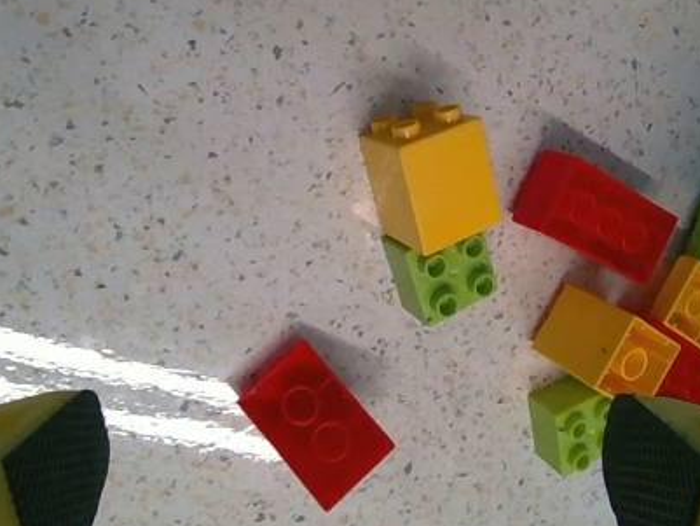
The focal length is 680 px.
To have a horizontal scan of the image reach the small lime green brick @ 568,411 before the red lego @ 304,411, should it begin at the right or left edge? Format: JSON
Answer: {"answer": "right"}
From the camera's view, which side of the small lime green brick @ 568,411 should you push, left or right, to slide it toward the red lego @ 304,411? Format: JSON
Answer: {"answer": "right"}
